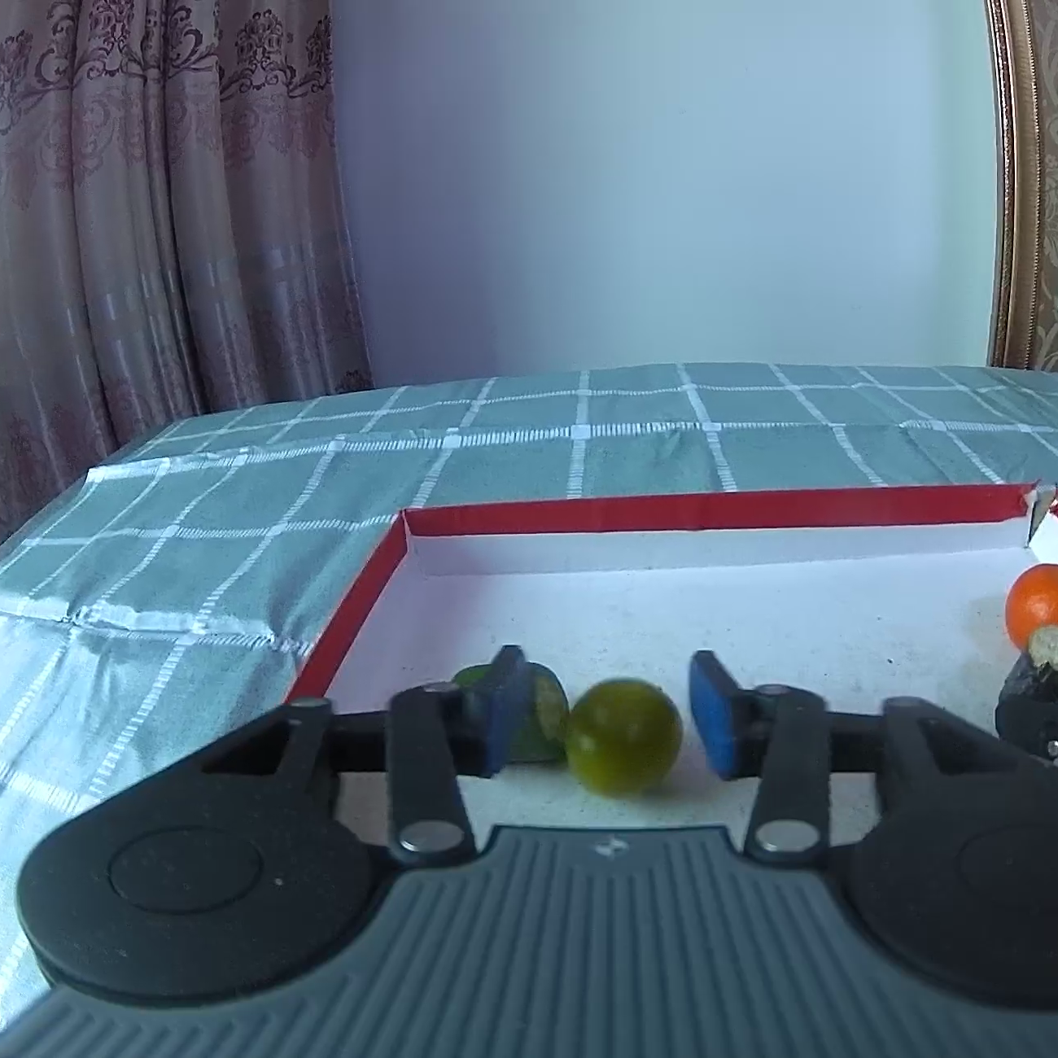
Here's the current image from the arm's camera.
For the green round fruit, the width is 0.030 m.
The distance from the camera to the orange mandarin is 0.183 m.
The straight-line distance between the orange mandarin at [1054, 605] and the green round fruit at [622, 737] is 0.171 m.
